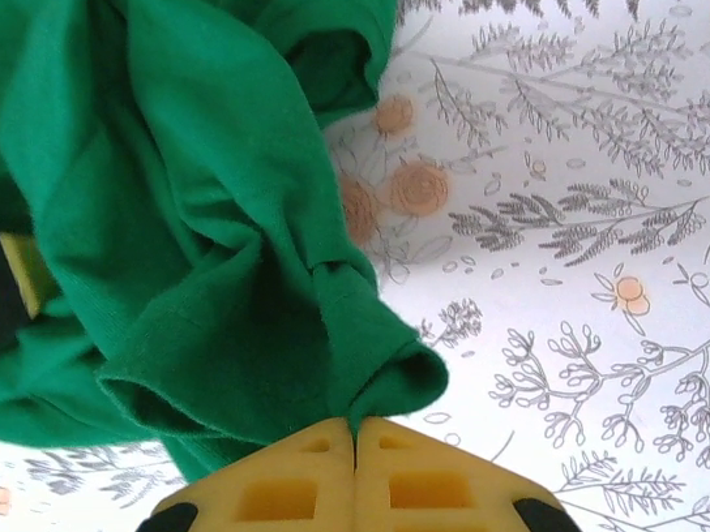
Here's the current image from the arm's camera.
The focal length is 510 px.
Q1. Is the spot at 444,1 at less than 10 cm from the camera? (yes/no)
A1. No.

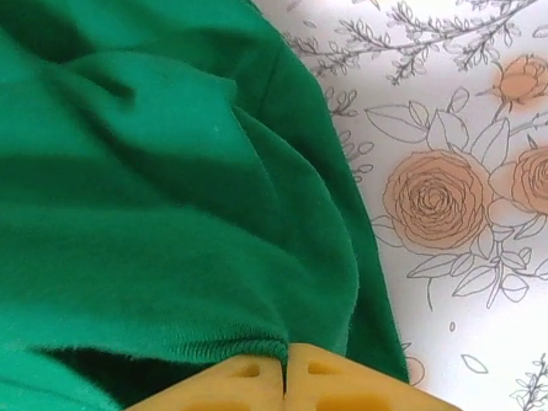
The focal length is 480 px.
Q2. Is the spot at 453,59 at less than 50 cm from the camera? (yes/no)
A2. Yes.

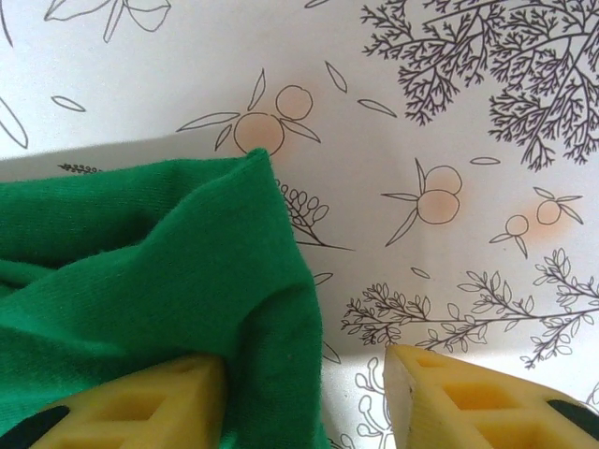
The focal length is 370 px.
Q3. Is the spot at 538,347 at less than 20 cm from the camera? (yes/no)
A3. Yes.

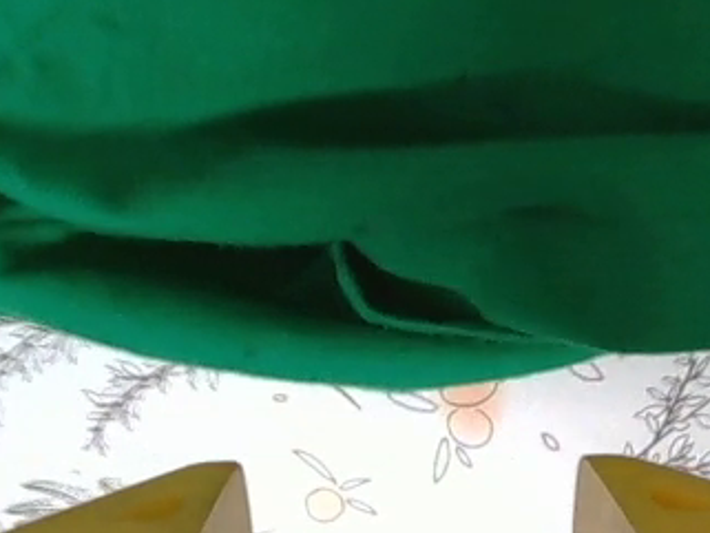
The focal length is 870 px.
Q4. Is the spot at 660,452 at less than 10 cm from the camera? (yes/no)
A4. No.

